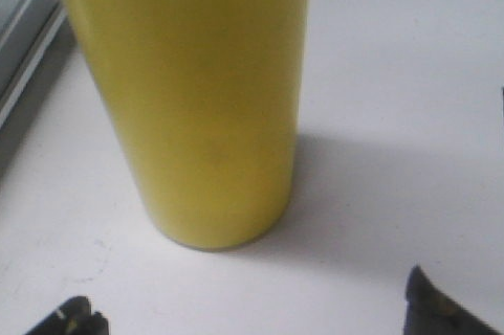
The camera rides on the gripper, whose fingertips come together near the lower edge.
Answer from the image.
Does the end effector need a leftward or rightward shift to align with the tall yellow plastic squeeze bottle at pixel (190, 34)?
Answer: left
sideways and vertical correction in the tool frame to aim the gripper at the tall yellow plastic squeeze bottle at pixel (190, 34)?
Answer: left by 14 mm, up by 63 mm
